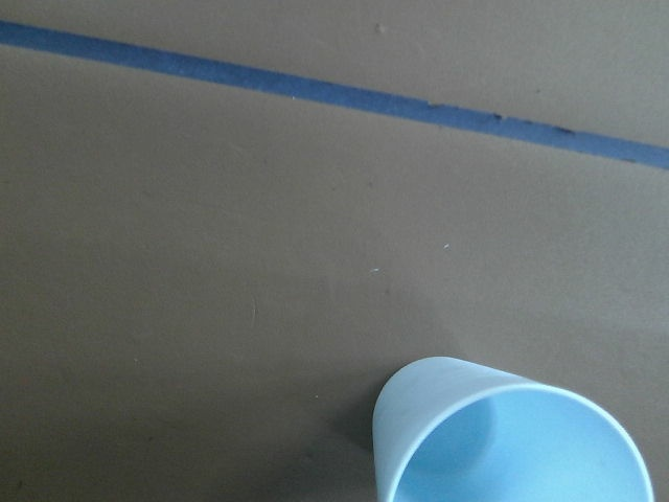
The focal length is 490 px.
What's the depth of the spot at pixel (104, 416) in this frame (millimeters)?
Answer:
approximately 208 millimeters
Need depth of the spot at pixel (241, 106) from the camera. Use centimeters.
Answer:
approximately 21.3 centimeters
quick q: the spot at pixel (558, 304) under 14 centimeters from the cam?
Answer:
no
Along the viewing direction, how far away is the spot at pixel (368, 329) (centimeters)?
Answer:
approximately 21.8 centimeters
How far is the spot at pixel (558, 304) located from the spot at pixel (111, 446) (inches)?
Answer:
approximately 8.2 inches
